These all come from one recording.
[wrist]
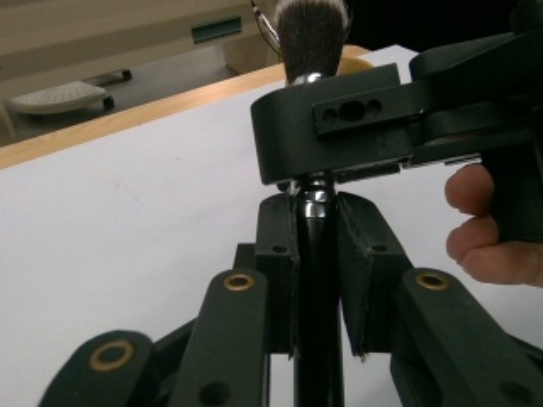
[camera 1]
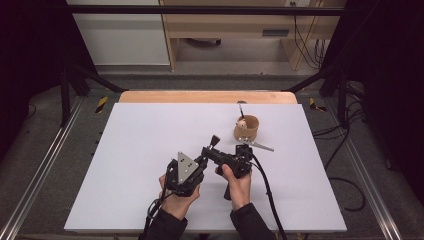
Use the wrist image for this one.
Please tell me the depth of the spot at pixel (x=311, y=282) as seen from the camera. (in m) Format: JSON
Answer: {"answer_m": 0.086}
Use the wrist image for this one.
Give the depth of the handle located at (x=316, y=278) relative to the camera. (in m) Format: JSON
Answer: {"answer_m": 0.086}
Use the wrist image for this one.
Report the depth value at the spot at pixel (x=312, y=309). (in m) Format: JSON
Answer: {"answer_m": 0.085}
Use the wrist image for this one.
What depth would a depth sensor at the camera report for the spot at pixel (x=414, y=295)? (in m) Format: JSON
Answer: {"answer_m": 0.063}
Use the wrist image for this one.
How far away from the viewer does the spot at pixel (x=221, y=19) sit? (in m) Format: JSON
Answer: {"answer_m": 1.401}
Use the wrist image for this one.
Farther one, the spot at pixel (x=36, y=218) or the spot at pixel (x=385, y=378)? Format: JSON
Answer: {"answer": "spot at pixel (x=36, y=218)"}
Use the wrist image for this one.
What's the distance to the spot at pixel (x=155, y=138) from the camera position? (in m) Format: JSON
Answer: {"answer_m": 0.396}
